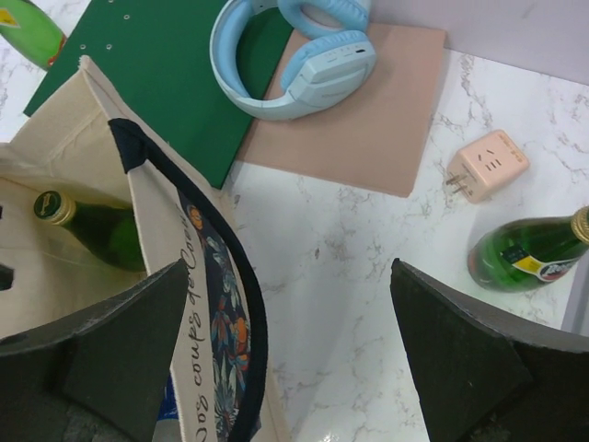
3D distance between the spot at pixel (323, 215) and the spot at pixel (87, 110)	285 millimeters.
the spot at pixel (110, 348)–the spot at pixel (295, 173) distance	404 millimeters.
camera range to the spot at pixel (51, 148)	249 millimeters.
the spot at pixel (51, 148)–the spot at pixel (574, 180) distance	542 millimeters.
